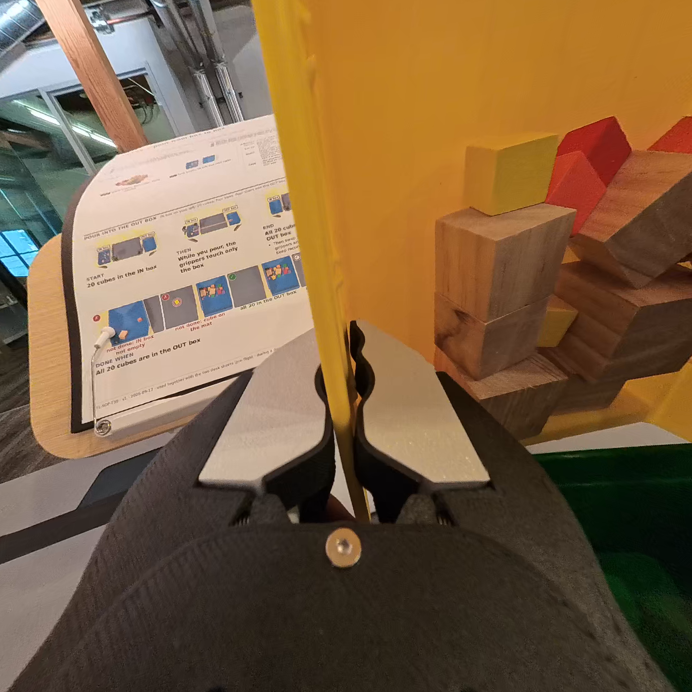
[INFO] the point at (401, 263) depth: 6 inches
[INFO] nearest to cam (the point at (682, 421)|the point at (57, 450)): the point at (682, 421)
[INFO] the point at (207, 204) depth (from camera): 12 inches
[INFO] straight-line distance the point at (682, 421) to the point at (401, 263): 8 inches
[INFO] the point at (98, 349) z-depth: 10 inches
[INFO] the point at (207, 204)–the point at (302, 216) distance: 12 inches
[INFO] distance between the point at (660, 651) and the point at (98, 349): 18 inches
